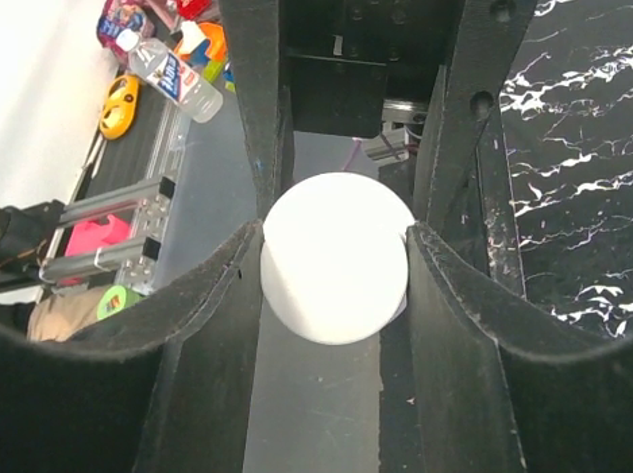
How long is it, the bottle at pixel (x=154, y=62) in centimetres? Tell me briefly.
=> About 19.8 centimeters.
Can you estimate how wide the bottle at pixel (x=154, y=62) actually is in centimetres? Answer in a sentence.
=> I'd say 6.0 centimeters.
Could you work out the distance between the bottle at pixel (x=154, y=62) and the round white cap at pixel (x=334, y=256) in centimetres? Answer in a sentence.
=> I get 76.7 centimeters.
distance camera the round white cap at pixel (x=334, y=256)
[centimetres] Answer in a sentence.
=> It's roughly 14.2 centimeters from the lens.
